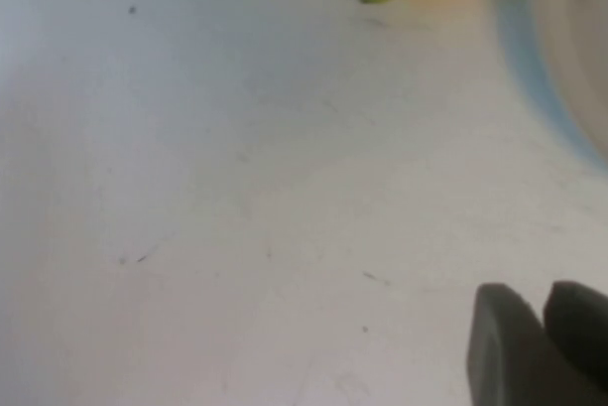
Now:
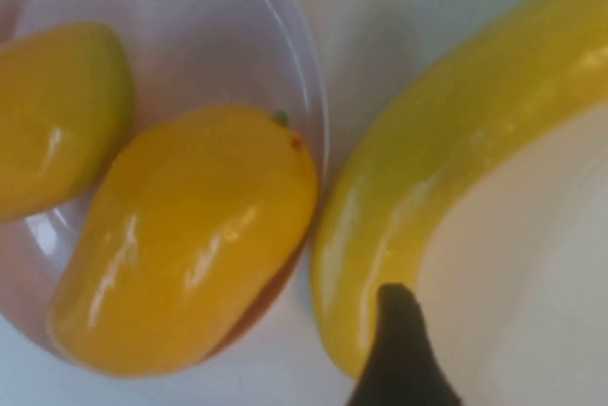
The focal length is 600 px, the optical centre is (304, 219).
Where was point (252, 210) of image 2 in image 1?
out of view
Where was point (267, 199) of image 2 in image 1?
out of view
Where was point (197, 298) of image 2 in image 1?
out of view
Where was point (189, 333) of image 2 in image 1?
out of view
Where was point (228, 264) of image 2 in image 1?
out of view
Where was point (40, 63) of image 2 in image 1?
out of view
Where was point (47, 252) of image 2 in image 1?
out of view
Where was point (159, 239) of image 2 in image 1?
out of view
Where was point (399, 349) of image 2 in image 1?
on the gripper
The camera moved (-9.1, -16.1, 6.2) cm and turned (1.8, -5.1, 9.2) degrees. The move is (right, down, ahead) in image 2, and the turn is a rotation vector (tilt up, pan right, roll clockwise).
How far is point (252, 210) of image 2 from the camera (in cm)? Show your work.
Same point in image 1: out of view, so can't triangulate
Estimated depth ≈ 19.9 cm
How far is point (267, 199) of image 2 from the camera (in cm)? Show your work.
Same point in image 1: out of view, so can't triangulate
Estimated depth ≈ 20.1 cm
